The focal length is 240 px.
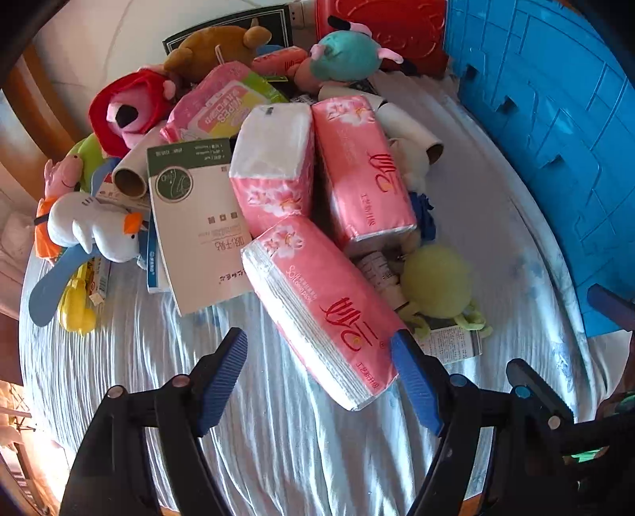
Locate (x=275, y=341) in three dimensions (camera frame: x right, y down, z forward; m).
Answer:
(-0.035, 0.062, 0.200)

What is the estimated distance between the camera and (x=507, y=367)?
0.096m

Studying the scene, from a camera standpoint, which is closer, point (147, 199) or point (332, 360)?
point (332, 360)

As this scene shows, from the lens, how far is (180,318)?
212 mm

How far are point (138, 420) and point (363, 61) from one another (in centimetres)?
39.5

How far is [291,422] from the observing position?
17.2cm

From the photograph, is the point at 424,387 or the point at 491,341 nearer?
the point at 424,387

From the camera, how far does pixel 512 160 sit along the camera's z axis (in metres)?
0.265

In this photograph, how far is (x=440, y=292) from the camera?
171 mm

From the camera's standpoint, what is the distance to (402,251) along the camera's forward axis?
200mm

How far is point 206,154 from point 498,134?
0.424 m

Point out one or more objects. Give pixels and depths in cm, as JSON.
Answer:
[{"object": "white booklet", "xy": [195, 222], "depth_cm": 16.5}]

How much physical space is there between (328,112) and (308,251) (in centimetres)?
10.7

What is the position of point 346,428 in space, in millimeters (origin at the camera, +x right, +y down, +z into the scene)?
(24, 130, 167)

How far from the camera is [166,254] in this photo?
0.153m

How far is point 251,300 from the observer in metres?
0.215

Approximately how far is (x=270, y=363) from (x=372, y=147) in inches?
7.28

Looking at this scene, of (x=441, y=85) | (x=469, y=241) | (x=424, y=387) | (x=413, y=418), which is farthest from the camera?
(x=441, y=85)
